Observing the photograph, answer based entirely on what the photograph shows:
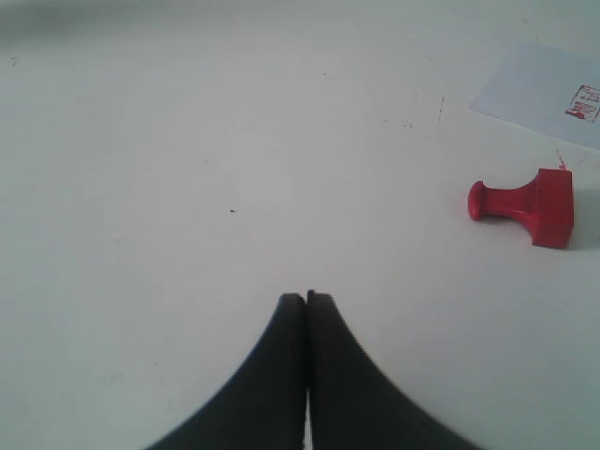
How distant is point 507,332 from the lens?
224mm

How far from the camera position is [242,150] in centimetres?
32.1

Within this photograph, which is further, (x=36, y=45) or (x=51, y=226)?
(x=36, y=45)

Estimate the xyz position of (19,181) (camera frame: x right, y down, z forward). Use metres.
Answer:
(-0.186, -0.015, 0.311)

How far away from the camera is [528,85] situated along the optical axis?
0.351 m

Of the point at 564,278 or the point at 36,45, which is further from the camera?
the point at 36,45

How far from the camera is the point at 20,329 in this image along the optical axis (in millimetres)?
237

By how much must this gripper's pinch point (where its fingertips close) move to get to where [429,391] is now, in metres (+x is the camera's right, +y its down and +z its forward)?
(0.057, 0.051, 0.087)

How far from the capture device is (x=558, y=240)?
248 mm

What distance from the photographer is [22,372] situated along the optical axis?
22.2 centimetres

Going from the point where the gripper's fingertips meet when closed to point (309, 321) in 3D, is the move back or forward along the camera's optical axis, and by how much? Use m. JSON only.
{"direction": "back", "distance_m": 0.021}

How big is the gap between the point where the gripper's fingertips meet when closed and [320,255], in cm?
13.9

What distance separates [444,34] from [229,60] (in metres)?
0.191

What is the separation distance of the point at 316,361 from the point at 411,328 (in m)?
0.154

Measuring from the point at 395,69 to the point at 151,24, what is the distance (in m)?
0.242

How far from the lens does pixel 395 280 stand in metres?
0.246

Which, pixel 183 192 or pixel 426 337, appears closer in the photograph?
pixel 426 337

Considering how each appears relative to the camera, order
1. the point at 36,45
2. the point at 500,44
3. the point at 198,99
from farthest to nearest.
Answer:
the point at 36,45, the point at 500,44, the point at 198,99

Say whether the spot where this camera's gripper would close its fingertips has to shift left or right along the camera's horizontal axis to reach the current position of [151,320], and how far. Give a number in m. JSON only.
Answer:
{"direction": "left", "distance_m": 0.077}

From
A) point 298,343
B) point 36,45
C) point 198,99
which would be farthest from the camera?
point 36,45

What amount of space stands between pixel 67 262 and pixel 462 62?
0.324 m

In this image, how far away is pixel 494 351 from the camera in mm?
218

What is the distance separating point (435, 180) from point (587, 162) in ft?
0.319

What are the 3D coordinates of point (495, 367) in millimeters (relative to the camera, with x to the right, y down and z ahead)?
(90, 74, 213)

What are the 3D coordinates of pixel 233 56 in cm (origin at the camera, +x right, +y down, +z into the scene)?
(-5.6, -12.9, 40.5)

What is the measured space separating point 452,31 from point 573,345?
292mm

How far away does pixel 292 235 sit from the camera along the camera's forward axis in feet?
0.882
